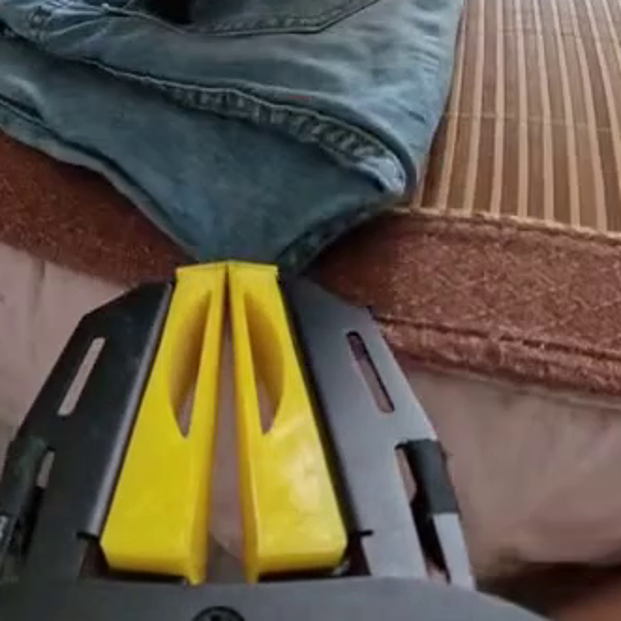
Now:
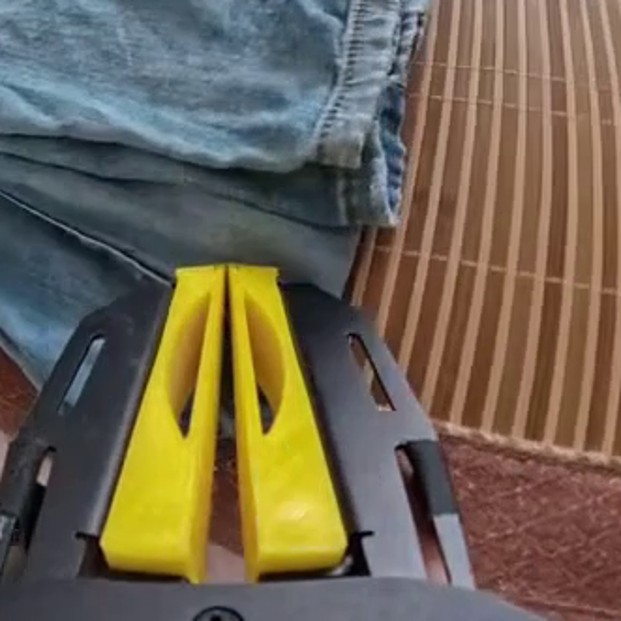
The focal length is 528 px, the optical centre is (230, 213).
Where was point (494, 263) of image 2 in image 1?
[554, 115]
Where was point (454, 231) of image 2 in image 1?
[520, 96]
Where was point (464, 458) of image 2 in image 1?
[562, 242]
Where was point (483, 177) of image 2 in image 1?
[535, 65]
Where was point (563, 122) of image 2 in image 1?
[589, 38]
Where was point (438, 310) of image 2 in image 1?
[517, 143]
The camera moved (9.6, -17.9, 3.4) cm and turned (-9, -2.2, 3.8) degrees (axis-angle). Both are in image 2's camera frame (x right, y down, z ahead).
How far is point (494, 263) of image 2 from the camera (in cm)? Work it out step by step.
In image 1: (554, 115)
Lens distortion: too large to triangulate
Depth ≈ 30.4 cm
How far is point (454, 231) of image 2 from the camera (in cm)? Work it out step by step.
In image 1: (520, 96)
Lens distortion: too large to triangulate
Depth ≈ 32.0 cm
